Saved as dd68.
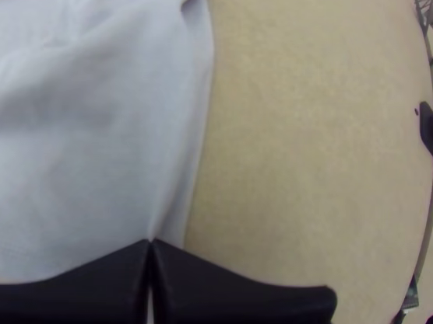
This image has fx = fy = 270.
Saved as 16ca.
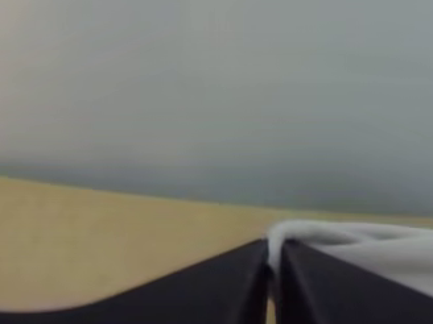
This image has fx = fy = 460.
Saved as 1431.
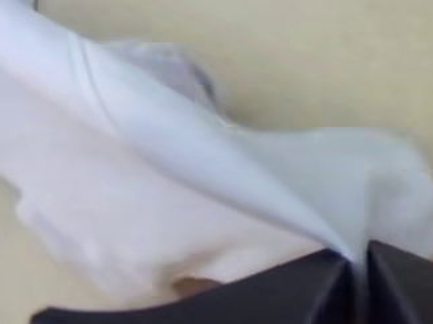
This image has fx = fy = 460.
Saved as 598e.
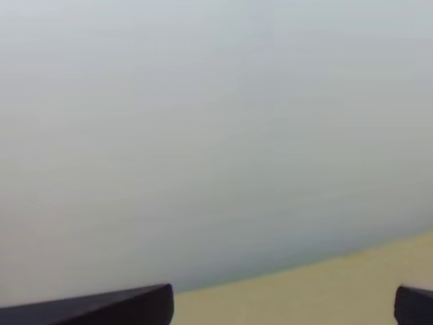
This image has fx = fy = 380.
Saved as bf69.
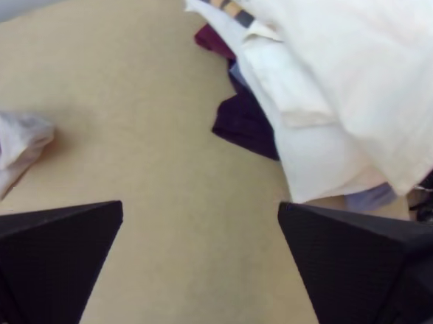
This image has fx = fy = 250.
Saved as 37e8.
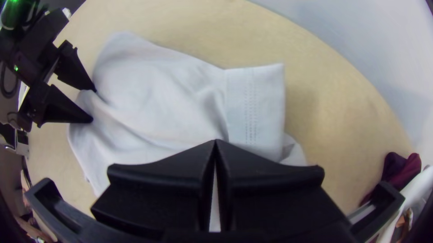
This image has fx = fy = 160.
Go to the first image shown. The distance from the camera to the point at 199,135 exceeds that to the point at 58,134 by 23mm.
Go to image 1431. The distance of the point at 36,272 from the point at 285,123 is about 193mm.
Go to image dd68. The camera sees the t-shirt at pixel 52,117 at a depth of 108mm.
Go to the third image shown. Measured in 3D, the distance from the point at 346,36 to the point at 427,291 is 248mm.
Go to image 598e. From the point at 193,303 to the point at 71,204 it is 241mm.
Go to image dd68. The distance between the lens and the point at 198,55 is 136mm.
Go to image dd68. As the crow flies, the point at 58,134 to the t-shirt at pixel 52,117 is 9mm.
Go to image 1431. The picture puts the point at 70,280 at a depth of 275mm.
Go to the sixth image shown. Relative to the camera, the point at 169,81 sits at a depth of 147mm.
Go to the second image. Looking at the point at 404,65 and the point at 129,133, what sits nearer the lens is the point at 404,65.
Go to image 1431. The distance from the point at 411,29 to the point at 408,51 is 19mm.
